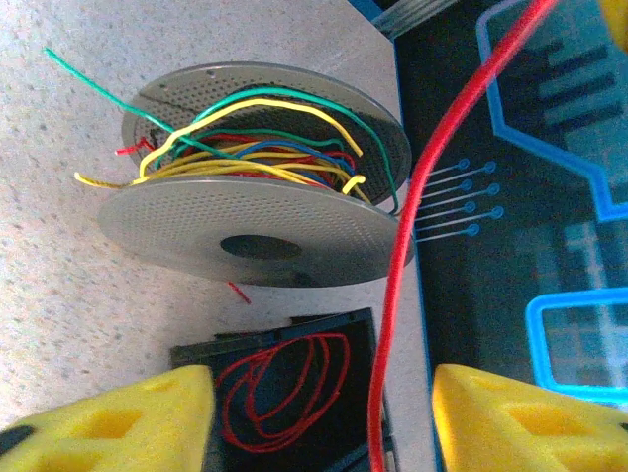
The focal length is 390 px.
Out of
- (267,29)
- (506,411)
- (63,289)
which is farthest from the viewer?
(267,29)

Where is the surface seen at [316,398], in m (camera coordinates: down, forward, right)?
(0.162, 0.386, 0.002)

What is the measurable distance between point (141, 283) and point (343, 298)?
0.24 metres

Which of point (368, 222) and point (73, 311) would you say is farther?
point (73, 311)

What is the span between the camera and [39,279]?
250 millimetres

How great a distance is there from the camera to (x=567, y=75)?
54.3 cm

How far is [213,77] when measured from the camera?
0.20 m

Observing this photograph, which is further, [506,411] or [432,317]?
[432,317]

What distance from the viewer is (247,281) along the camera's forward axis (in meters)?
0.33

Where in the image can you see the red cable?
(397, 256)

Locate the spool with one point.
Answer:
[246, 236]

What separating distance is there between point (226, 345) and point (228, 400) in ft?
0.24

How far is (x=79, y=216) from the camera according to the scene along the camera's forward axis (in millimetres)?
275

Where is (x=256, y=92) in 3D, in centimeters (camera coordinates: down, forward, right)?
(-7.2, 19.5, -2.9)

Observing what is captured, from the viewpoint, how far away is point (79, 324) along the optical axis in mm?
262

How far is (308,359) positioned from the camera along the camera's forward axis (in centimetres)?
38.3

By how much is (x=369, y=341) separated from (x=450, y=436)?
0.947ft

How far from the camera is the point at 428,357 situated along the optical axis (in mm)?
600

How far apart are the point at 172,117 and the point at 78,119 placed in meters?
0.11
